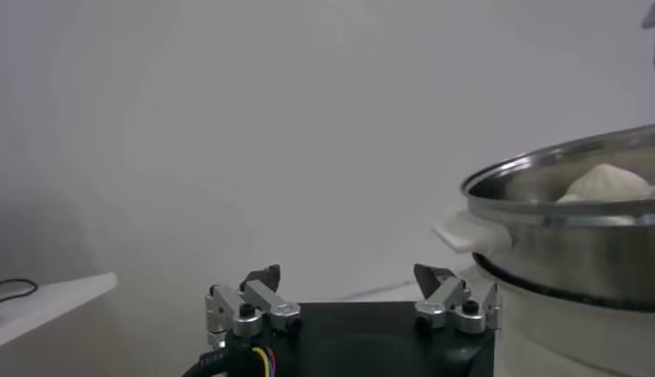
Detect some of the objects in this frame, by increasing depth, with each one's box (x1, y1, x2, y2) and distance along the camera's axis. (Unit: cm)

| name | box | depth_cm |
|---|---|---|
| metal steamer pot | [435, 125, 655, 311] | 21.5 |
| white steamed bun | [558, 164, 652, 203] | 34.8 |

